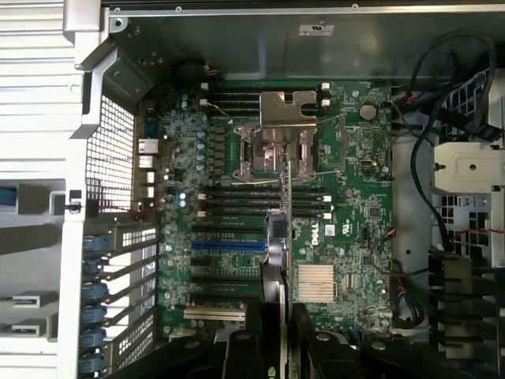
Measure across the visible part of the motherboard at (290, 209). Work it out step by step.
True span ≈ 28.7 cm
Edges: (157, 210), (391, 209)
Span in the image = sqrt((391 - 157)^2 + (210 - 209)^2) = 234 px
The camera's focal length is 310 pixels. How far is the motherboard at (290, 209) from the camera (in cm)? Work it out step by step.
Distance from the camera = focal length * true span / span in the image = 310 * 28.7 / 234 = 38.0 cm
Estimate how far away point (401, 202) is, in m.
0.379
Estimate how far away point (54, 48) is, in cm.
43.2
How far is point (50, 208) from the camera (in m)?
0.374
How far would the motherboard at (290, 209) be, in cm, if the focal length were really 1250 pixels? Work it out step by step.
Distance from the camera = focal length * true span / span in the image = 1250 * 28.7 / 234 = 153.3 cm
